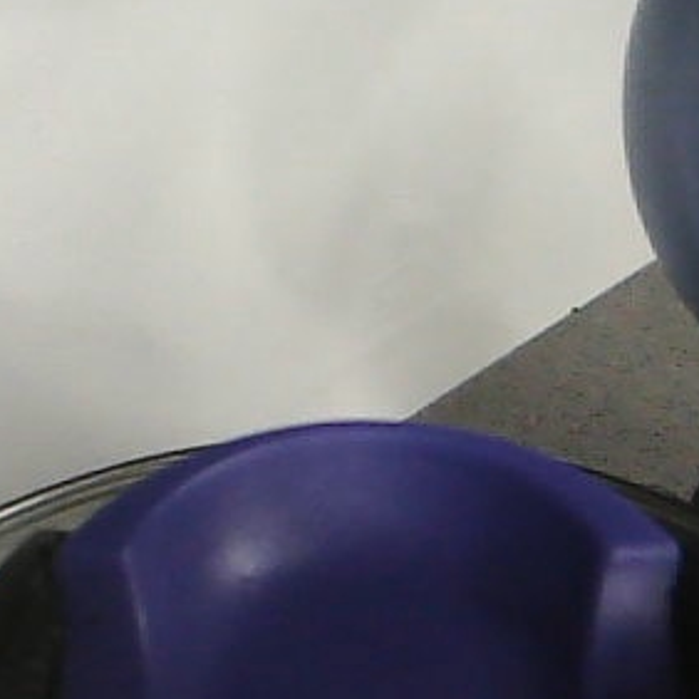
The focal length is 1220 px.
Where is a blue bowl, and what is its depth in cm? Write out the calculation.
Location: (373, 687)
Endpoints: (63, 672), (677, 672)
Span in pixels = 677 − 63 = 614 px
True span ≈ 4.7 cm
Depth = focal length × true span / span in pixels = 1220 × 4.7 / 614 = 9.3 cm
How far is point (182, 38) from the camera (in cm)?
36.4
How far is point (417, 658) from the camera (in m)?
0.10
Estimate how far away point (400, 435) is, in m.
0.11
